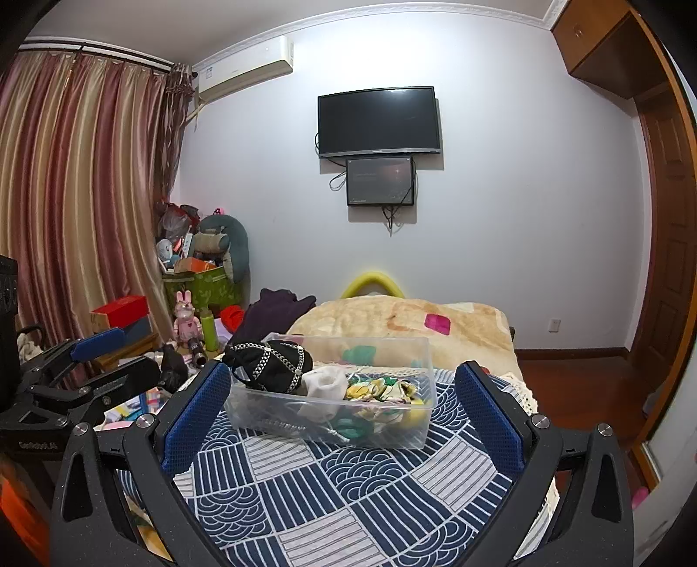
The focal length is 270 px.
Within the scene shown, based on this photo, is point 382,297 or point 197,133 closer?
point 382,297

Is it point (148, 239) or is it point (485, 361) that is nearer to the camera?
point (485, 361)

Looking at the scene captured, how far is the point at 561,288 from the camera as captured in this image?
1.316m

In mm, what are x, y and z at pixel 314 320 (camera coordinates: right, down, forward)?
(-84, 100, 870)

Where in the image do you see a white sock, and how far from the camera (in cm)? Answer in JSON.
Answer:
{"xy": [326, 384], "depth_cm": 29.3}

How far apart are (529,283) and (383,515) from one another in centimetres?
168.0

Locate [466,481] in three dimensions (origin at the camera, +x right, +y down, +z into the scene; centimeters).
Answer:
(12.6, 19.2, 19.7)

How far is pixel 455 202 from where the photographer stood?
1.410m

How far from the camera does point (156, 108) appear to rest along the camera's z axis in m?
1.402

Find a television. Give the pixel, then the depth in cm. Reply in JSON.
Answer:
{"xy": [378, 121], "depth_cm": 134.1}

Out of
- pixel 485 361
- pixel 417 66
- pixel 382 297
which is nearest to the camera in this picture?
pixel 485 361

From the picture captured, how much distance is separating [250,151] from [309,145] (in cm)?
47.1

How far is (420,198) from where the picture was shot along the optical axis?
1.468 m

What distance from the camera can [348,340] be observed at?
1.354 feet

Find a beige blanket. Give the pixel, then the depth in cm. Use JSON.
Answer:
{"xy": [409, 322], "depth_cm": 81.1}

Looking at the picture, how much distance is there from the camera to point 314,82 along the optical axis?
1422 millimetres

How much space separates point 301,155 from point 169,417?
1.792 metres

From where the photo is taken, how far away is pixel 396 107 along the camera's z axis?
1.285m

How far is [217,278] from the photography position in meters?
1.658

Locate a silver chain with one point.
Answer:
[262, 364]

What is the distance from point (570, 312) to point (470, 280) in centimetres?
81.3
